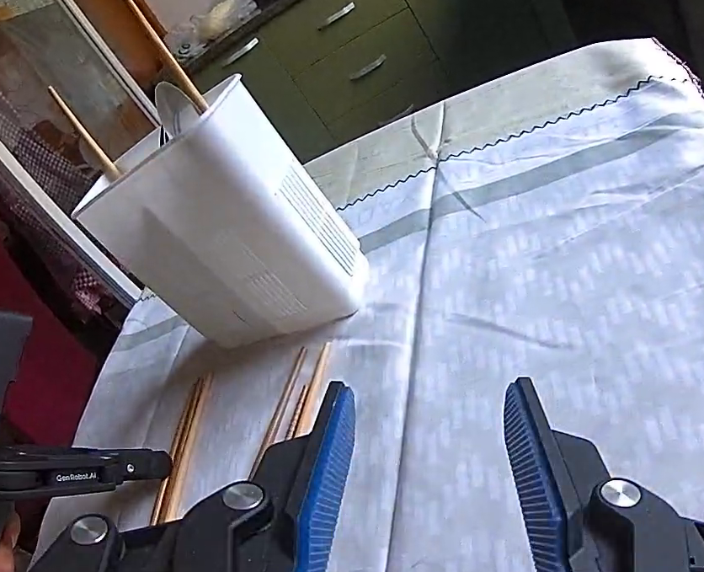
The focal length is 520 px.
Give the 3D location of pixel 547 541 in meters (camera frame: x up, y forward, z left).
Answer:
(-0.043, 0.074, -0.031)

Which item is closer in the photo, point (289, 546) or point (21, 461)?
point (289, 546)

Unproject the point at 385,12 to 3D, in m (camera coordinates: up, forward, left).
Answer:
(0.904, 1.549, -0.088)

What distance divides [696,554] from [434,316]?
0.228 metres

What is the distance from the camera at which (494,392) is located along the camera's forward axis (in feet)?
0.759

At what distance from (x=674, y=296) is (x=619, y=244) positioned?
4.7cm

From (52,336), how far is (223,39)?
3.464 feet

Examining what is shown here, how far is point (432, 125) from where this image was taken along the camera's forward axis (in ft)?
1.466

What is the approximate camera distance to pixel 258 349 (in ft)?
1.212

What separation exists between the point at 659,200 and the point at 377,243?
195mm

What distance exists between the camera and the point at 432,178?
38.7cm

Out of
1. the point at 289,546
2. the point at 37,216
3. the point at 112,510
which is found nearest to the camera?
the point at 289,546

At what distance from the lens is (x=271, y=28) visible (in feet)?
5.050

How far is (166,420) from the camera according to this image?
1.248ft

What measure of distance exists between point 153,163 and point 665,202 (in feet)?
0.903

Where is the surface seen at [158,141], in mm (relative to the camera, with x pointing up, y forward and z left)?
(94, 319, 130)

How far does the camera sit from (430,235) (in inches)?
13.36

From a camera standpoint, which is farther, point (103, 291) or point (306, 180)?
point (103, 291)

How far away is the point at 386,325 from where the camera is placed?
30.7 centimetres

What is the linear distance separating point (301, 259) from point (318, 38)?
1513 mm

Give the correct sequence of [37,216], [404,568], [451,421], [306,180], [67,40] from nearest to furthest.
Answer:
[404,568], [451,421], [306,180], [37,216], [67,40]

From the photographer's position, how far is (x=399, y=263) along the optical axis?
1.115 ft
